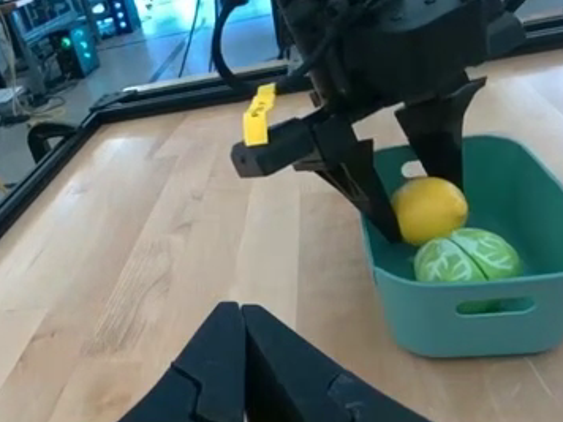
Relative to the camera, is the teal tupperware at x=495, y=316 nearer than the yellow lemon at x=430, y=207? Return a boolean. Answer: True
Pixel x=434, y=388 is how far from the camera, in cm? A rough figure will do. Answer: ~27 centimeters
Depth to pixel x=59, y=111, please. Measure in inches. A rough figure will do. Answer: ~131 inches
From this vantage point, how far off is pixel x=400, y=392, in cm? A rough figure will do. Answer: ~27 centimeters
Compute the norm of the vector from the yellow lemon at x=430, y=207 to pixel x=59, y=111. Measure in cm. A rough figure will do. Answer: ~347 centimeters
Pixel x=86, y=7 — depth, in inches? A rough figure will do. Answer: ~170 inches
